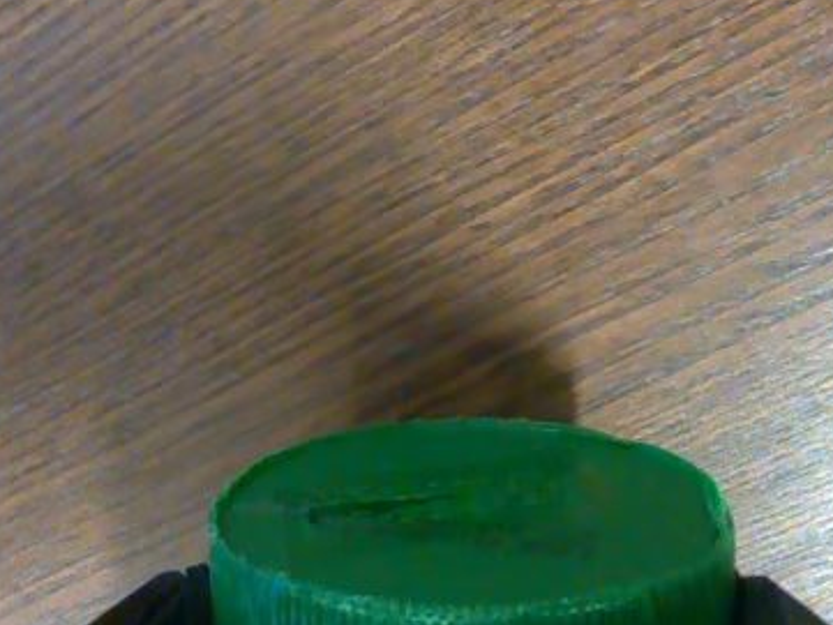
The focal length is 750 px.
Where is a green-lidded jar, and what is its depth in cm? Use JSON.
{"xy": [474, 566], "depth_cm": 7.5}
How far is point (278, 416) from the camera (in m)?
0.137
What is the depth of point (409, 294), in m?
0.130
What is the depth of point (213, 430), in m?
0.140
